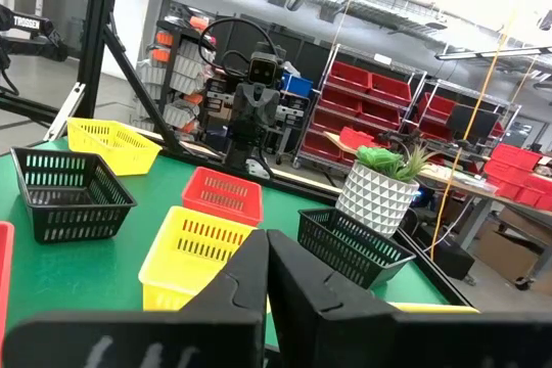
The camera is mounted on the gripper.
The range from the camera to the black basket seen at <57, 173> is 44 centimeters.
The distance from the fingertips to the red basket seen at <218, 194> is 45 centimeters.
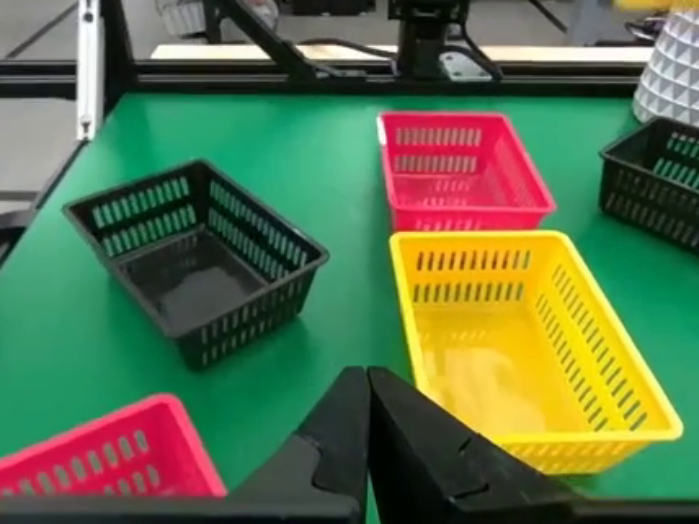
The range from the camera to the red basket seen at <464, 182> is 47 centimeters.
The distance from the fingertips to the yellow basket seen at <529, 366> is 24 centimeters.
